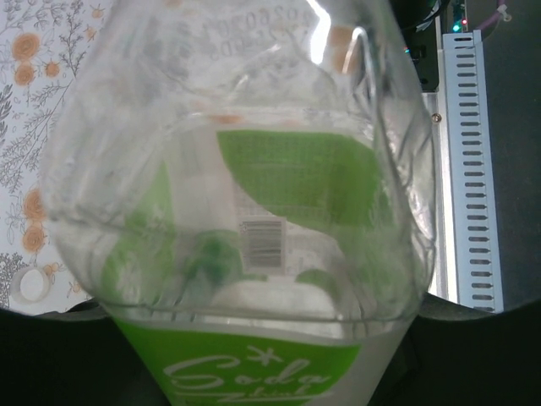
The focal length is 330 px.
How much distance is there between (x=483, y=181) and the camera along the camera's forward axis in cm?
33.3

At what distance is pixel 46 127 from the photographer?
0.407 metres

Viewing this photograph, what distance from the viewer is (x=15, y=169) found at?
15.82 inches

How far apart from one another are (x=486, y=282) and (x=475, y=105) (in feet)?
0.601

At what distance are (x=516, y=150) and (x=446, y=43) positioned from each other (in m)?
0.138

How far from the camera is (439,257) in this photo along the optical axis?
0.327 meters

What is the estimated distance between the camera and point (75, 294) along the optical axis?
1.198ft

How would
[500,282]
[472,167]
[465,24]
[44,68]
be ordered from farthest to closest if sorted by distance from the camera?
[44,68], [465,24], [472,167], [500,282]

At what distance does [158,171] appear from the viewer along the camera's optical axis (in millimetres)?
359

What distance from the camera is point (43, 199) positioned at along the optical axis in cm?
38.5

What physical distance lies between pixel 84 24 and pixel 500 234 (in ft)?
1.794

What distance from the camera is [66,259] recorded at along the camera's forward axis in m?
0.371

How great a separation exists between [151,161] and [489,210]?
35.7 cm

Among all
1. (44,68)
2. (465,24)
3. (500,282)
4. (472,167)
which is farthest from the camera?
(44,68)

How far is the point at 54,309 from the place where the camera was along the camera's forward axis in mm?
363

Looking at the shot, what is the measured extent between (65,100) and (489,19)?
50.6 centimetres

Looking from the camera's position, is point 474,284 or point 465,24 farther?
point 465,24

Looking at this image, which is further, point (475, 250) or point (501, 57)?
point (501, 57)

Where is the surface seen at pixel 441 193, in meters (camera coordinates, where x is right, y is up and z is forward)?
(0.178, 0.011, 0.337)

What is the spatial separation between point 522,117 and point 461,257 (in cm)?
16.0

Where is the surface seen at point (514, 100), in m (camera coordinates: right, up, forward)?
(0.259, 0.108, 0.344)

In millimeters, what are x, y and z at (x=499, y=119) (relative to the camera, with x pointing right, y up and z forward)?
(242, 88, 342)
